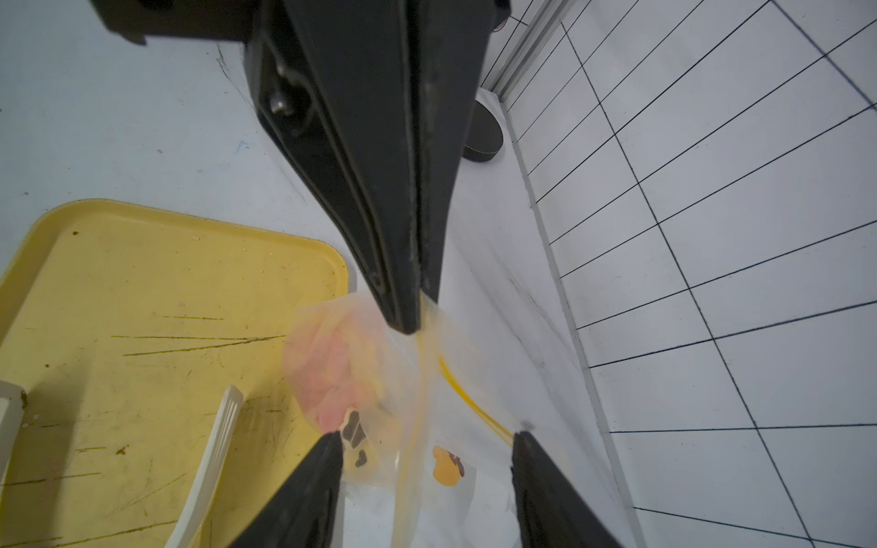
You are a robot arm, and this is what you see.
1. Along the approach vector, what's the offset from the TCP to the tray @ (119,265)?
It's 0.148 m.
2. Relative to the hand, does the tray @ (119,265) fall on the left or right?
Easy: left.
